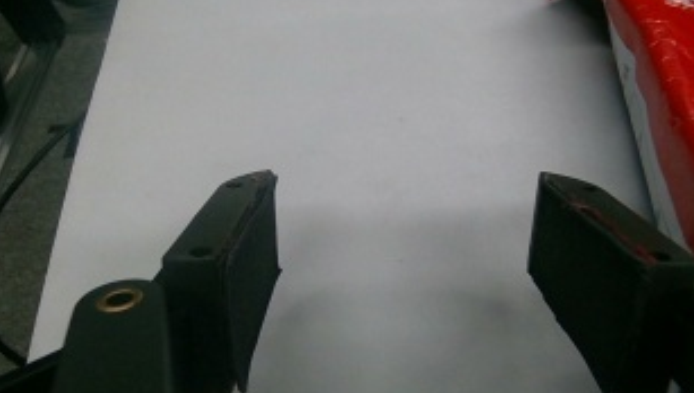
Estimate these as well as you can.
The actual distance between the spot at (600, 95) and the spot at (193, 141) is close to 13 cm.
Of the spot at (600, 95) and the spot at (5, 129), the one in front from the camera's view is the spot at (600, 95).
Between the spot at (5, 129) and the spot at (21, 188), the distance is 17 cm.
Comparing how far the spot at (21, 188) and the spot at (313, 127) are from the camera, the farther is the spot at (21, 188).
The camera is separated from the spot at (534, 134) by 14 cm.
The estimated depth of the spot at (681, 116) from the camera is 10 cm.
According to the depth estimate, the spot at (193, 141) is 15 cm from the camera.
